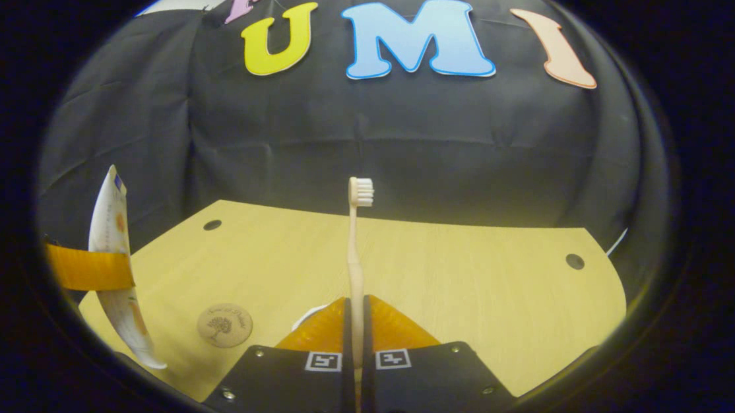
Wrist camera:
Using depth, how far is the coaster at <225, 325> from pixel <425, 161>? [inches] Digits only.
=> 20.5
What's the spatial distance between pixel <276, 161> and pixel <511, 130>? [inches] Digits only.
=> 25.8
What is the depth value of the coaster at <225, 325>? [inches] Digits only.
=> 7.9
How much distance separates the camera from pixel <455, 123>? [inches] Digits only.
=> 16.0
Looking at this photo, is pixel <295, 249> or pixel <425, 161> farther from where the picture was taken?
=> pixel <425, 161>
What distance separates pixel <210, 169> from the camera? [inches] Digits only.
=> 28.2
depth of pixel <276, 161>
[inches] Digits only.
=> 23.9
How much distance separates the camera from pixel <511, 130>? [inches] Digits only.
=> 14.3
